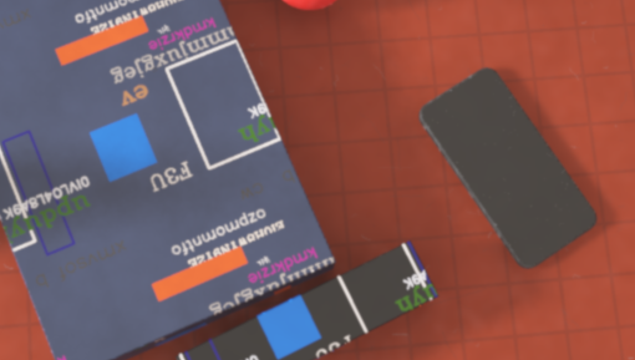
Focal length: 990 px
What's nearer the camera in this picture, the surface at (123, 335) or the surface at (598, 3)?
=> The surface at (123, 335)
Camera-to-surface at (146, 246) range? (in cm)
=> Roughly 70.4 cm
Please tell me the depth of the surface at (508, 106) as seen from the camera. (in cm)
=> Roughly 77.5 cm
